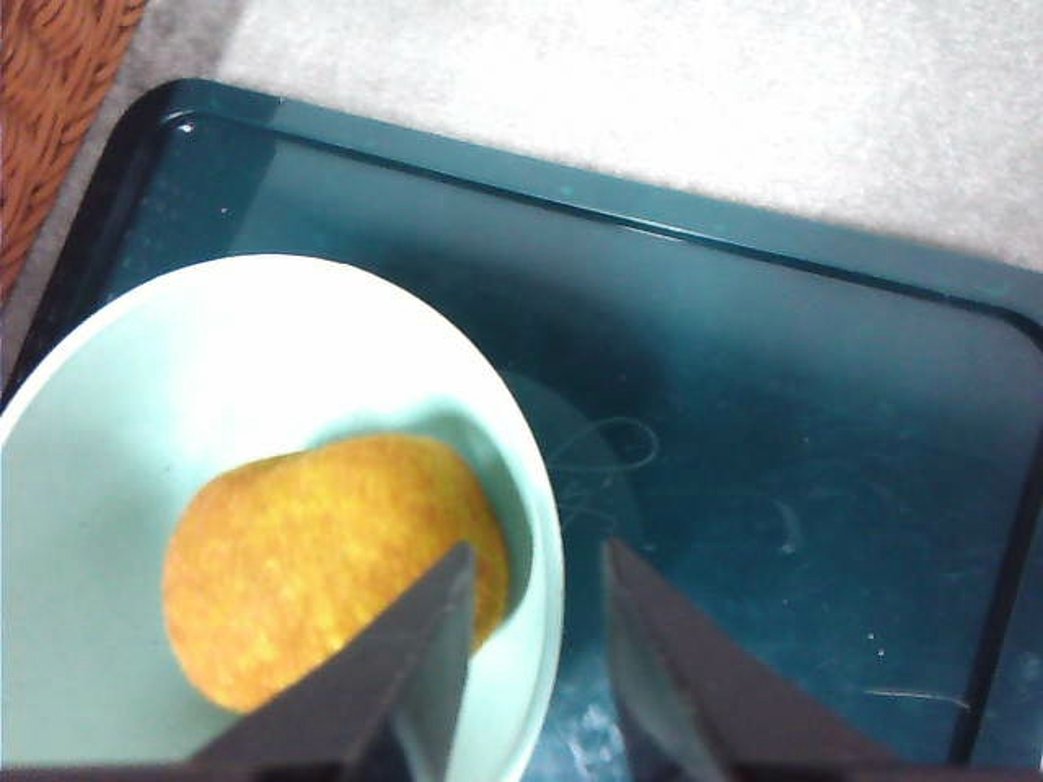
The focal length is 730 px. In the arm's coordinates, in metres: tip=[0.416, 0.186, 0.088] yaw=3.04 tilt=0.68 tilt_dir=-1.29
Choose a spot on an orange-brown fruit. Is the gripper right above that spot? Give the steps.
Orange-brown fruit: at (326, 562)
Going straight down, the gripper lands at: (540, 565)
Error right in the image ~ -0.041 m
Error up in the image ~ 0.000 m
Image right, in the arm's axes = (cos(yaw), sin(yaw)) = (cos(3.04), sin(3.04)) = (-0.995, 0.101)
Image up, in the arm's axes = (-sin(yaw), cos(yaw)) = (-0.101, -0.995)
Move = error right * image right + error up * image up = -0.041 * (-0.995, 0.101) + 0.000 * (-0.101, -0.995) = (0.041, -0.004) m
Goal = tip + move = (0.416, 0.186) + (0.041, -0.004) = (0.457, 0.182) m
Distance to move = sqrt(0.041**2 + (-0.004)**2) = 0.041 m
Lined up (within 0.02 m)? 0.041 >= 0.02, so no
